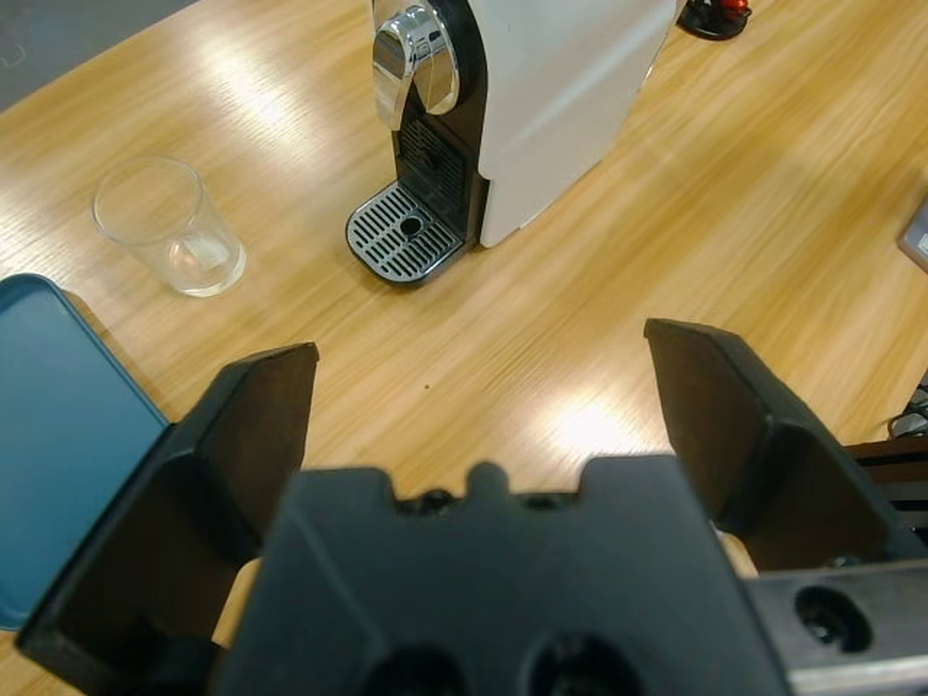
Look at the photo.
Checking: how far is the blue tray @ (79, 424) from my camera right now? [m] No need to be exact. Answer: Roughly 0.32m.
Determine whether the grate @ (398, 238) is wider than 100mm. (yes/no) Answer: No.
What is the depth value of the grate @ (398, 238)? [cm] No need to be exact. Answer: Roughly 36cm.
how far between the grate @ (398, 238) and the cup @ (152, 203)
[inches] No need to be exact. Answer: Roughly 7in.
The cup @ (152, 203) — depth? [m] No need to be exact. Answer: Roughly 0.32m.
